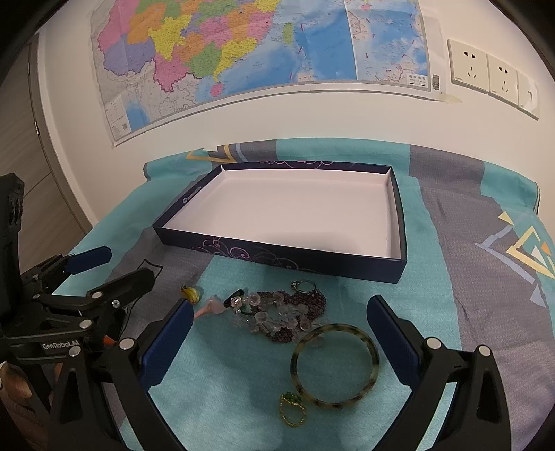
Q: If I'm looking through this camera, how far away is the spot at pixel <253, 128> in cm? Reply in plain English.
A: The spot at pixel <253, 128> has a depth from the camera of 39.7 cm.
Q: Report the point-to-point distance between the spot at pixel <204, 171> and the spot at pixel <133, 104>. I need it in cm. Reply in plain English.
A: The vector from the spot at pixel <204, 171> to the spot at pixel <133, 104> has a length of 34.1 cm.
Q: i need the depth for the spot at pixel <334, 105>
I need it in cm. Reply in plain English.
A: The spot at pixel <334, 105> is at a depth of 31.5 cm.
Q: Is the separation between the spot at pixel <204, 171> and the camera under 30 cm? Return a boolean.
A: false
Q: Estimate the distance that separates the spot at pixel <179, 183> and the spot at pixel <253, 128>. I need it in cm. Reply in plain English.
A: Measured in 3D, the distance from the spot at pixel <179, 183> to the spot at pixel <253, 128> is 21.0 cm.
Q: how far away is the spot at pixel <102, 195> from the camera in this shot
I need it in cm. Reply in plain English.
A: The distance between the lens and the spot at pixel <102, 195> is 81.2 cm.
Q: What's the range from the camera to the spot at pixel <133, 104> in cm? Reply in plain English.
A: Relative to the camera, the spot at pixel <133, 104> sits at a depth of 41.9 cm.
